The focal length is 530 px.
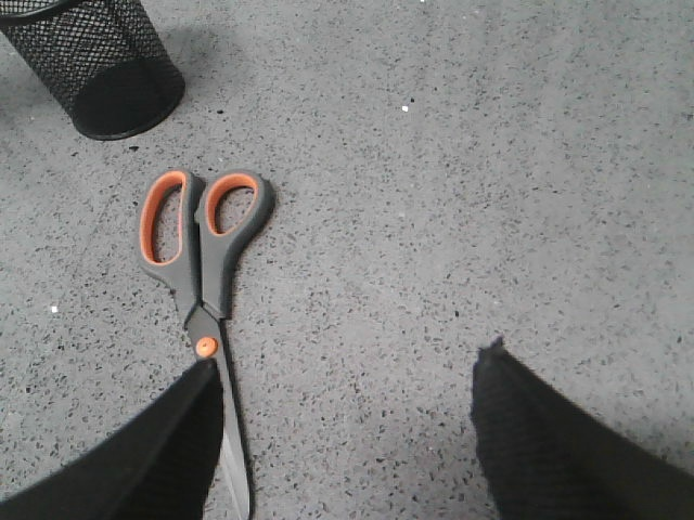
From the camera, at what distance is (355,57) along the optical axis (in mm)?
377

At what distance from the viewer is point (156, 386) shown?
0.26 metres

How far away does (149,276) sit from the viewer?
29.8cm

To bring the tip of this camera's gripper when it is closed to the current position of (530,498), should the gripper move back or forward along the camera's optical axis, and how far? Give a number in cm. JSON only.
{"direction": "back", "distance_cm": 3.1}

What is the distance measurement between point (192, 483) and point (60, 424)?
0.21m

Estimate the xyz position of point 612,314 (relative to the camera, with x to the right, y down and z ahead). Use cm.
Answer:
(11.9, 3.0, 24.4)

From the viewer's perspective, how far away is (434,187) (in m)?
0.30

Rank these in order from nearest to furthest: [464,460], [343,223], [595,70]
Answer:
[464,460], [343,223], [595,70]

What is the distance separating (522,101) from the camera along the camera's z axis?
0.33m

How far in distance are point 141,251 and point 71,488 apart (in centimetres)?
24.3

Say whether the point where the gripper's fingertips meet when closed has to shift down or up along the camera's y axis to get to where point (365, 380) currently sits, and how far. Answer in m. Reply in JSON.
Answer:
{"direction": "down", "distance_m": 0.029}

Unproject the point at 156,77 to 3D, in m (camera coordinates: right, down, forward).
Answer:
(-0.132, -0.116, 0.362)

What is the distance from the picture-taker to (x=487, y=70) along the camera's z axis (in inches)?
13.65

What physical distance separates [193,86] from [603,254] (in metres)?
0.29

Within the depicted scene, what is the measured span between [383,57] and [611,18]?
15.2cm

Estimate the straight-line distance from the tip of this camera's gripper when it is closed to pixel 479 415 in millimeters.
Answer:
27

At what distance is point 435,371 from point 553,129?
0.16 m

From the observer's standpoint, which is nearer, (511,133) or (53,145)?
(511,133)

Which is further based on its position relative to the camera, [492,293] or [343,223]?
[343,223]

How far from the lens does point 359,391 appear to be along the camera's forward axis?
24.3cm

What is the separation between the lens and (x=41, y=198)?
1.136 ft

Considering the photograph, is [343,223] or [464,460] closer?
[464,460]

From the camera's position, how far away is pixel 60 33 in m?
0.31

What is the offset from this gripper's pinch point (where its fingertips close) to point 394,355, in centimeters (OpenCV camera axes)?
(2.0, 1.9, 13.3)

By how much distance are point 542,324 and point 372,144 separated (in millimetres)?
149

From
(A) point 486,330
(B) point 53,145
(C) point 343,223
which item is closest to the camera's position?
(A) point 486,330

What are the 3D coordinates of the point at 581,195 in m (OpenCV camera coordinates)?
(0.121, -0.028, 0.281)
